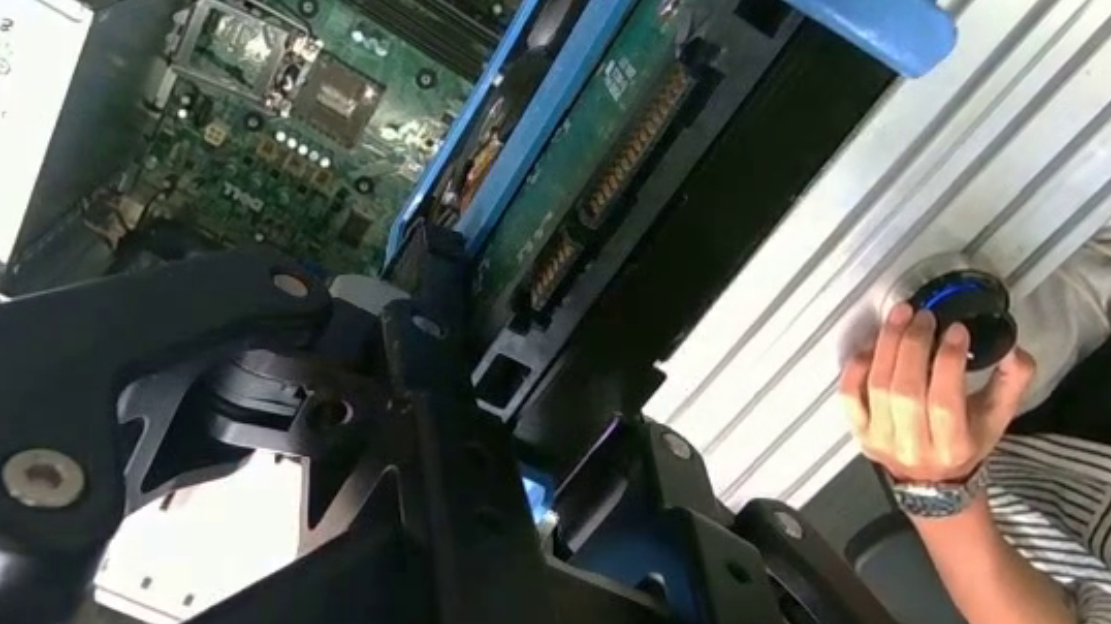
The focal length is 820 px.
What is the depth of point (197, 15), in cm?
42.9
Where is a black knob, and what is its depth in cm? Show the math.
Position in the image: (967, 296)
Opposite edges: (939, 275), (1009, 350)
Size in the image = √((1009 - 939)² + (350 - 275)²) = 103 px
Physical size ≈ 6.1 cm
Distance from the camera = focal length · physical size / size in the image = 820 · 6.1 / 103 = 48.6 cm
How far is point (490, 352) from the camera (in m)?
0.13
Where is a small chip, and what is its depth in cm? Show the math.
Position in the image: (339, 100)
Opposite edges: (304, 82), (371, 119)
Size in the image = √((371 - 304)² + (119 - 82)²) = 77 px
Physical size ≈ 4.3 cm
Distance from the camera = focal length · physical size / size in the image = 820 · 4.3 / 77 = 45.8 cm
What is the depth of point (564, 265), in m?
0.13
